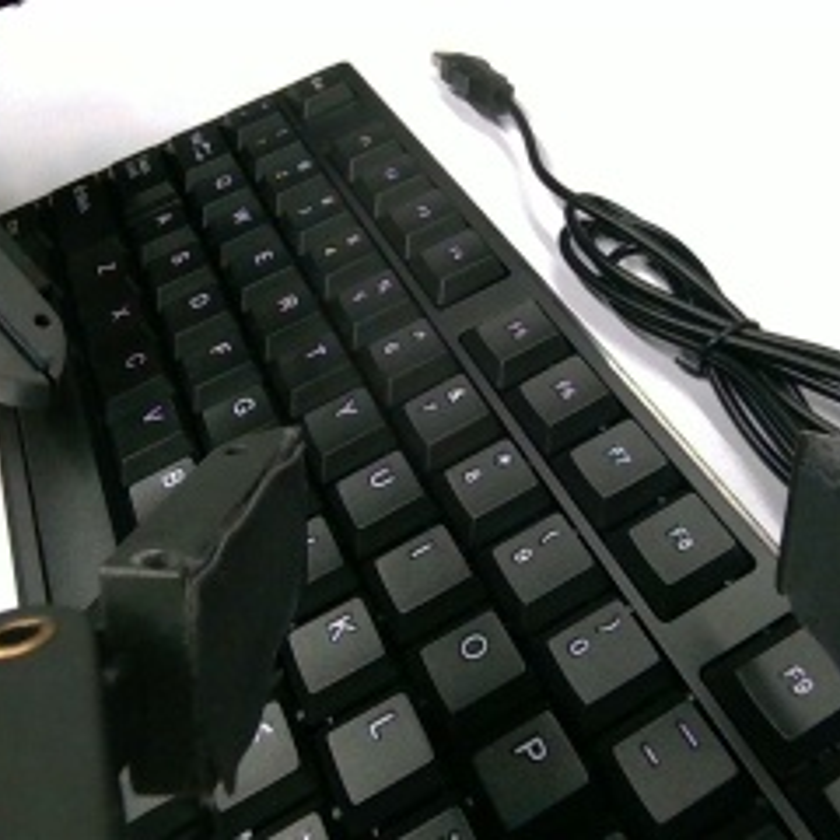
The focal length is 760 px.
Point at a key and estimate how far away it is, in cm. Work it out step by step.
Position in the image: (383, 484)
Edges: (345, 522), (417, 486)
Size in pixels = √((417 - 345)² + (522 - 486)²) = 80 px
Actual size ≈ 1.5 cm
Distance = focal length × actual size / size in pixels = 760 × 1.5 / 80 = 14.2 cm
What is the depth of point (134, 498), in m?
0.155
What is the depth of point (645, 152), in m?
0.223
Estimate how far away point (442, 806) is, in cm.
11.3
